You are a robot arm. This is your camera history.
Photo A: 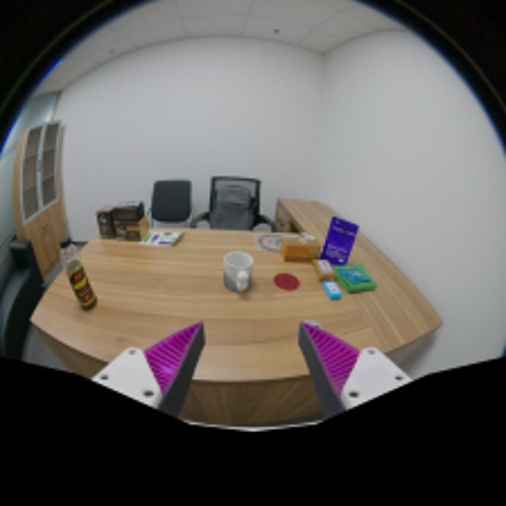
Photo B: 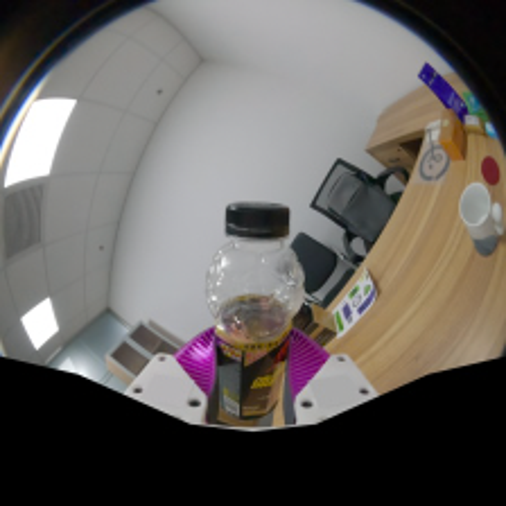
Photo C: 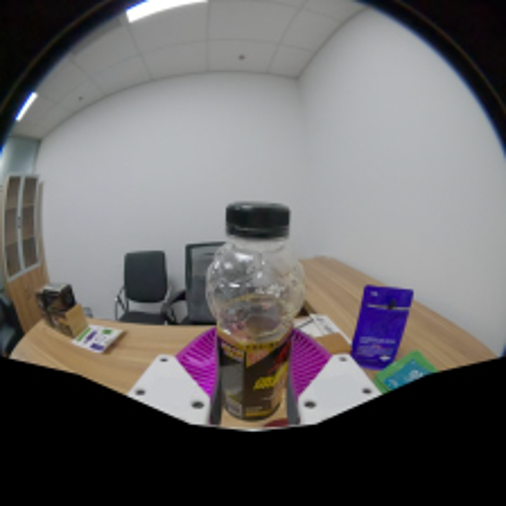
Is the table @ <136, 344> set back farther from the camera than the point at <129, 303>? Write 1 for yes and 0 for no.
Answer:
0
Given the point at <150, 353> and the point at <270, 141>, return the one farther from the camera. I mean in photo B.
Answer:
point at <150, 353>
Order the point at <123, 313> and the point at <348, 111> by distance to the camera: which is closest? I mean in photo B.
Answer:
point at <348, 111>
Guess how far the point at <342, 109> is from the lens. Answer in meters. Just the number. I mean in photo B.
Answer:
1.294
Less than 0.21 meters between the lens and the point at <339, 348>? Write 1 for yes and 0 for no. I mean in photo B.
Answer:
0
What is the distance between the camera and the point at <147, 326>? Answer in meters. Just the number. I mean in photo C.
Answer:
0.547
